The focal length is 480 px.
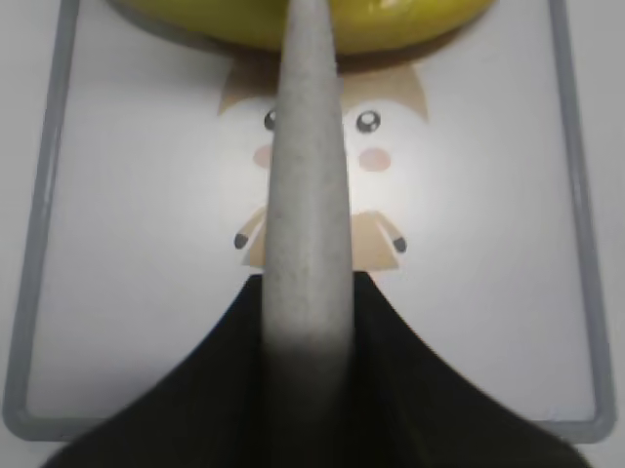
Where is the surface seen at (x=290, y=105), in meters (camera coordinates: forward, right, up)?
(0.105, -0.005, 0.024)

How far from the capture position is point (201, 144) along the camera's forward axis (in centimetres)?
20.1

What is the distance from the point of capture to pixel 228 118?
203mm

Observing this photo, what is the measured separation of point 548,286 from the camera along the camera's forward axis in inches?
7.42

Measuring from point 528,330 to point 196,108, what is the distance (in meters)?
0.161

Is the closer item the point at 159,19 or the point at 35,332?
the point at 35,332

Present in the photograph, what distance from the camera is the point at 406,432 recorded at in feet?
0.201

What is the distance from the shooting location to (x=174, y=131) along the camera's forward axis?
20.2 cm

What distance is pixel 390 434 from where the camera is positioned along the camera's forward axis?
0.215ft

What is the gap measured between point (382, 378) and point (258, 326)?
0.028 meters

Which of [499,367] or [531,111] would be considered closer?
[499,367]

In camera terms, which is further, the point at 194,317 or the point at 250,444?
the point at 194,317

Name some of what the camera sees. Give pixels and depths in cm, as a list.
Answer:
- handle (311,195): 9.6 cm
- banana (235,19): 18.7 cm

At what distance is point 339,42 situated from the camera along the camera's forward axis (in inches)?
7.38

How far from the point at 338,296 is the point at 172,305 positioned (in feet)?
0.378

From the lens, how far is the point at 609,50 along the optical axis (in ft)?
0.700

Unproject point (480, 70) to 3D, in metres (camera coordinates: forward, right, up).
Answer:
(0.208, 0.072, 0.063)

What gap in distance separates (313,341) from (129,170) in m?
0.142
